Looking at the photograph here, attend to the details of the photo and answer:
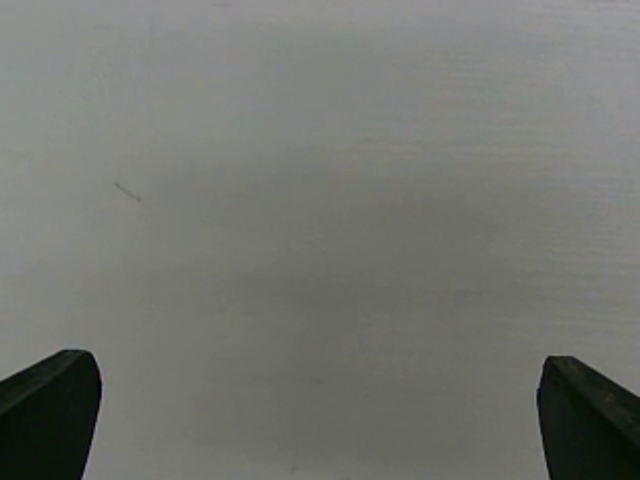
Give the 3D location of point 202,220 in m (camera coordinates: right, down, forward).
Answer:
(-0.046, -0.007, 0.319)

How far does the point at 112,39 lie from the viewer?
304 millimetres

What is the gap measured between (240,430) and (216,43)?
16.1 centimetres

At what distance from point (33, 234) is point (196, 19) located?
0.114 meters

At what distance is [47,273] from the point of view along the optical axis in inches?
13.32

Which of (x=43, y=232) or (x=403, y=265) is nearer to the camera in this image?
(x=403, y=265)

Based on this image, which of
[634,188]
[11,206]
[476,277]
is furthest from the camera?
[11,206]

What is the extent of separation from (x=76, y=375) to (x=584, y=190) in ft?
0.681

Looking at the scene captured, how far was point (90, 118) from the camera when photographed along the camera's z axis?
31.5cm

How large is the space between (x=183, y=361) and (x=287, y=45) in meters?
0.138

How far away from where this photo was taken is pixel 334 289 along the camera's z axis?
31.8 cm

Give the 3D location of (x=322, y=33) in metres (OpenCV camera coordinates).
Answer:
(0.001, -0.074, 0.290)

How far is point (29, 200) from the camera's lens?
330 mm

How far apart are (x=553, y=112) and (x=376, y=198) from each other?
0.233 feet

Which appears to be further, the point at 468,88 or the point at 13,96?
the point at 13,96

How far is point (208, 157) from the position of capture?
311mm

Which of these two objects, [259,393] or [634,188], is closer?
[634,188]

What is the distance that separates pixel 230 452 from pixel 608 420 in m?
0.263

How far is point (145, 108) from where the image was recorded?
1.016ft

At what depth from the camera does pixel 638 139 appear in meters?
0.281

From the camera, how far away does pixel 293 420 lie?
13.33 inches

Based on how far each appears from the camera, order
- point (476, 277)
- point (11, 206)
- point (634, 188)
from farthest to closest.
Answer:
point (11, 206) → point (476, 277) → point (634, 188)

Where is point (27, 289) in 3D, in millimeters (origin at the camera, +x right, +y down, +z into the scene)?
(-125, 21, 343)
